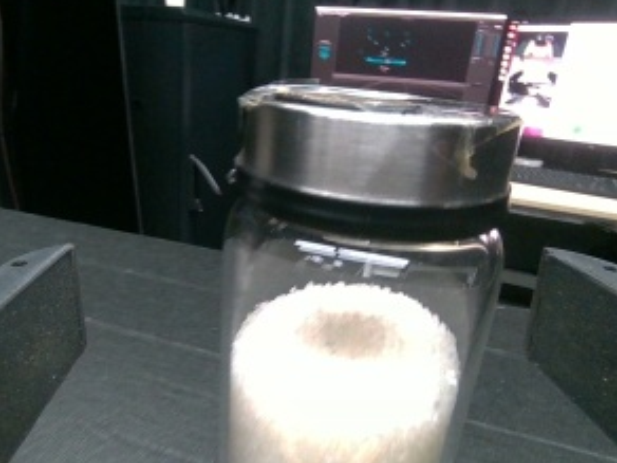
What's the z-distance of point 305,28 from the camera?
approx. 2.0 m

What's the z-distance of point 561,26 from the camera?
approx. 1.5 m

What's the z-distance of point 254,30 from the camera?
approx. 1.9 m

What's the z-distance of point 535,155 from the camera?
approx. 1.7 m

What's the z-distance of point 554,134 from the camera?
approx. 1.6 m

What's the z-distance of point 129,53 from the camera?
approx. 1.5 m

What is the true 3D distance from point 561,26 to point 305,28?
approx. 1.0 m

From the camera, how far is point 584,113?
approx. 1.6 m

